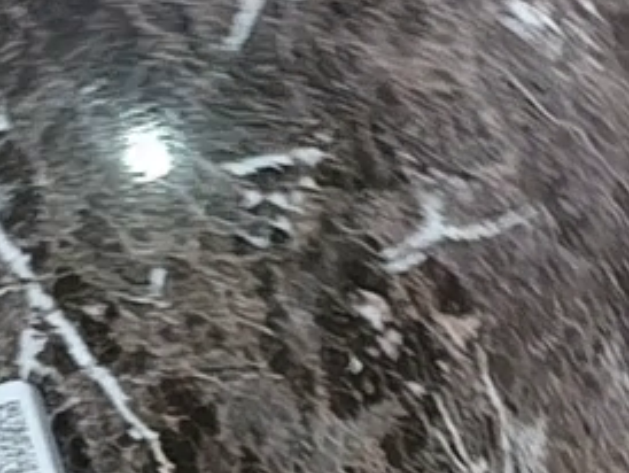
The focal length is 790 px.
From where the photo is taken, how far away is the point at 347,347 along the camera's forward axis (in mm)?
295

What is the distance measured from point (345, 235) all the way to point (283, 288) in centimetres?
3.3

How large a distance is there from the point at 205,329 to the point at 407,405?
0.081 m

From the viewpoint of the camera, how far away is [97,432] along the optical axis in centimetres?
27.3

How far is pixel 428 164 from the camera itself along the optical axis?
322 mm

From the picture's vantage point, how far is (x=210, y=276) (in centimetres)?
29.6

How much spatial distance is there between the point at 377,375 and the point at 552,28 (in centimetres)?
18.3

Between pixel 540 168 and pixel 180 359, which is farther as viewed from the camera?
pixel 540 168

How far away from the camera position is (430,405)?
293 mm

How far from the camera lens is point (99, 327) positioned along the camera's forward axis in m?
0.285

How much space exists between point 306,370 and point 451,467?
67 millimetres

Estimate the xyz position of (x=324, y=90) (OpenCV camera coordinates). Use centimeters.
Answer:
(0.5, -6.1, 32.6)

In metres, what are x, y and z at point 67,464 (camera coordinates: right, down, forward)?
(-0.088, 0.084, 0.268)

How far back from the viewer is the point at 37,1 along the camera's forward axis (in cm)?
32.2

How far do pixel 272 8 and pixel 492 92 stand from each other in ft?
0.339

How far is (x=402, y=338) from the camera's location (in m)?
0.299

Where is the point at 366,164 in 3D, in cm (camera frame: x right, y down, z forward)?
(2.1, -2.9, 31.9)

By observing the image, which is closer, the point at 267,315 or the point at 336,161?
the point at 267,315

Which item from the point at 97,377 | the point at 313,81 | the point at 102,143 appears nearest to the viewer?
the point at 97,377

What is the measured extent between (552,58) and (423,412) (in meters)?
0.171

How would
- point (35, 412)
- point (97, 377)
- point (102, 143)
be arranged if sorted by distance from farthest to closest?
point (102, 143)
point (97, 377)
point (35, 412)

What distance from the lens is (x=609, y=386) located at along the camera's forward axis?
0.304 m

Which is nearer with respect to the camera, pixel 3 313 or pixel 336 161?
pixel 3 313
